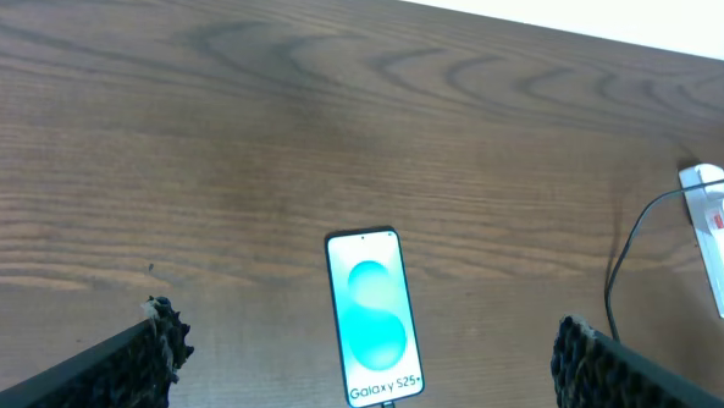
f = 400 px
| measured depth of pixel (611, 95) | 55.5 centimeters |
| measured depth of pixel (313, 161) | 41.0 centimeters |
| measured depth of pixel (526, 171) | 47.8 centimeters |
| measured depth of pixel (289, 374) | 35.1 centimeters |
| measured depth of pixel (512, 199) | 46.1 centimeters |
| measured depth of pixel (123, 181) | 36.0 centimeters |
